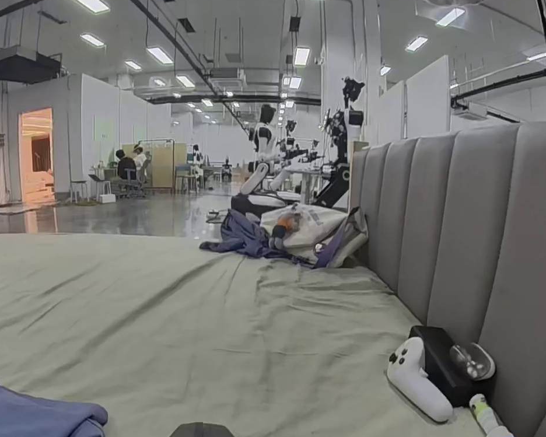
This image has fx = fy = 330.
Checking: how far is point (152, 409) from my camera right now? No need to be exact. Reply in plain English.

Point (152, 409) sits 0.3 m from the camera.

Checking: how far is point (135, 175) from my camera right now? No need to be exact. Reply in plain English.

Point (135, 175) sits 6.7 m from the camera.

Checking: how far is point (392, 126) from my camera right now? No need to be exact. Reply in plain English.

Point (392, 126) sits 3.6 m from the camera.

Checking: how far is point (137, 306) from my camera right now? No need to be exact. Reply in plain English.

Point (137, 306) sits 0.5 m from the camera.

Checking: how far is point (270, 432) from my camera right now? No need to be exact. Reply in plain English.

Point (270, 432) sits 0.3 m from the camera.

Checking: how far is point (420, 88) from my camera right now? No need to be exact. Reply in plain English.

Point (420, 88) sits 2.9 m from the camera.

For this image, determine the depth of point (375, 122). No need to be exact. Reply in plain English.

Point (375, 122) has a depth from the camera of 4.2 m.

